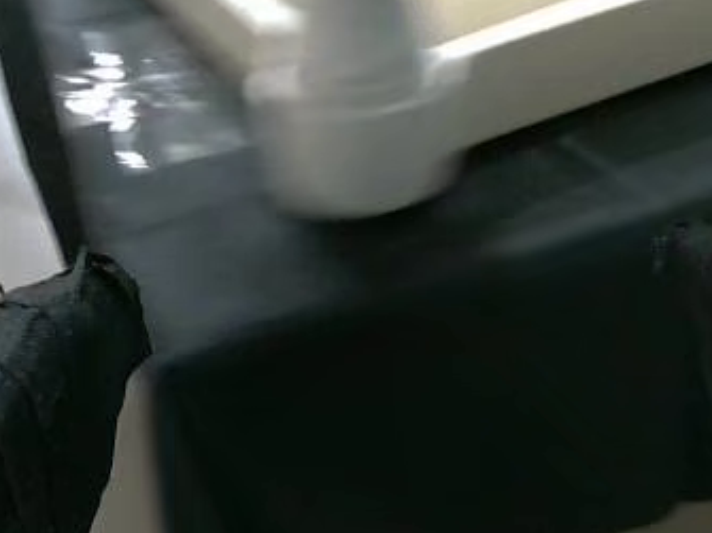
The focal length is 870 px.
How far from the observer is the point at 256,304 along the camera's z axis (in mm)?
205

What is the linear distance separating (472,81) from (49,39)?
8.44 inches

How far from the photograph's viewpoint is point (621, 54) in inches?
10.49

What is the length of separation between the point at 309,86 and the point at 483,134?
66mm

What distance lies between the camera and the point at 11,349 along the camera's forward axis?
7.7cm

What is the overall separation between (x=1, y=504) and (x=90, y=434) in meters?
0.018

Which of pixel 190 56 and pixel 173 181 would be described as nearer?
pixel 173 181

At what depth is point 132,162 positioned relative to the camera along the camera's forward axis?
26.9cm

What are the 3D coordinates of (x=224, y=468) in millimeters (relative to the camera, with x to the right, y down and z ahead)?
(-29, 44, 196)

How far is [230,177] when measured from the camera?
254 mm

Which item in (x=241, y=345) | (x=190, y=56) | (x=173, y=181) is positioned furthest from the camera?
(x=190, y=56)

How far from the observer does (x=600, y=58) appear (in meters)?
0.264

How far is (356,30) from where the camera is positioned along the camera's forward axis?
0.207 metres

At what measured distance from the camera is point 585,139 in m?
0.257

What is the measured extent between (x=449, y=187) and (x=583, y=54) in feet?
0.210

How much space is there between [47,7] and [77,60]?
3.17 inches

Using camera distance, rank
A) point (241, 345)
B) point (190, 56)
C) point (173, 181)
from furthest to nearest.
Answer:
point (190, 56), point (173, 181), point (241, 345)

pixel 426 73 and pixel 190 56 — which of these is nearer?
pixel 426 73

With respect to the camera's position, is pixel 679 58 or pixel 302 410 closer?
pixel 302 410

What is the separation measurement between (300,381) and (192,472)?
3.1 cm

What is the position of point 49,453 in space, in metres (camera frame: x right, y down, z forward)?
(-0.028, 0.017, 0.079)

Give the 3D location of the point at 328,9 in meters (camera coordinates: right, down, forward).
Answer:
(-0.007, -0.063, 0.206)

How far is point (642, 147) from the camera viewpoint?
25.1cm
